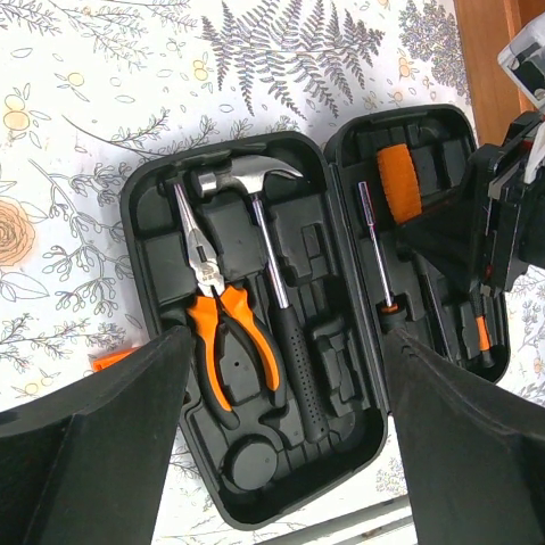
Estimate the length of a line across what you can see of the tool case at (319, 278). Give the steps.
Real span ≈ 25.0 cm
Edges: (287, 132), (361, 468)
Apparent span = √((361 - 287)² + (468 - 132)²) = 344 px
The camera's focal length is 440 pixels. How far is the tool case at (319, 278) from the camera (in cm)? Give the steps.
Distance = focal length · real span / apparent span = 440 · 25.0 / 344 = 32.0 cm
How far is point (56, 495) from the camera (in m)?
0.065
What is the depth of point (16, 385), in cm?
25.4
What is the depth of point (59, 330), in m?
0.264
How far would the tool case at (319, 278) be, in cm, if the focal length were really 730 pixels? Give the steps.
Distance = focal length · real span / apparent span = 730 · 25.0 / 344 = 53.1 cm
